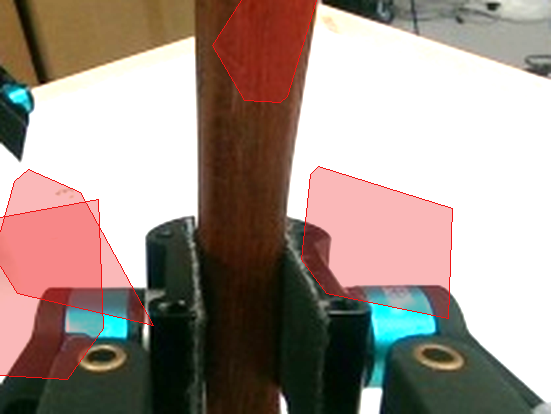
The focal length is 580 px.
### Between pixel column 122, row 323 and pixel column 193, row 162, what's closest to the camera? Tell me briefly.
pixel column 122, row 323

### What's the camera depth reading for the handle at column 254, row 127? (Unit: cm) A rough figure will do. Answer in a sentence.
It's 8 cm away.

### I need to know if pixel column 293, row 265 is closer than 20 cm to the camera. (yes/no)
yes

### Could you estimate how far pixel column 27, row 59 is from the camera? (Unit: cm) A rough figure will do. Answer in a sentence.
I'd estimate 185 cm.

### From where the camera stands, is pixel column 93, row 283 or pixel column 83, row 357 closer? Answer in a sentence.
Pixel column 83, row 357 sits closer.

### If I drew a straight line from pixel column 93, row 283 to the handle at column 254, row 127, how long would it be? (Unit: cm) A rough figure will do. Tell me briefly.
Roughly 28 cm in a straight line.

